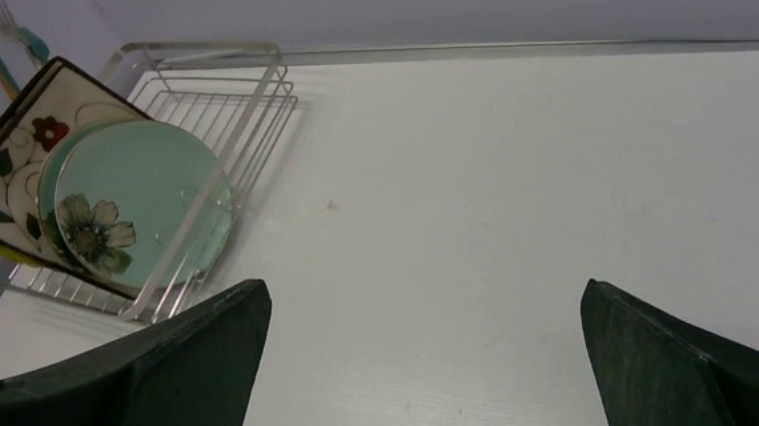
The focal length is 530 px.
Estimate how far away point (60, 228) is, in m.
0.545
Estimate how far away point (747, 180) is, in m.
0.535
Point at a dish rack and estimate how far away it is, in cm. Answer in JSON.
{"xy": [227, 92], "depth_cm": 83.6}
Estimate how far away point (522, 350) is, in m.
0.509
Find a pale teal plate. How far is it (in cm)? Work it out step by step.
Pixel: (131, 179)
Edges: (56, 213), (229, 195)
Span in the image = sqrt((229 - 56)^2 + (213 - 195)^2) = 174 px
Real span ≈ 19.6 cm
Distance = focal length * real span / span in the image = 530 * 19.6 / 174 = 59.7 cm
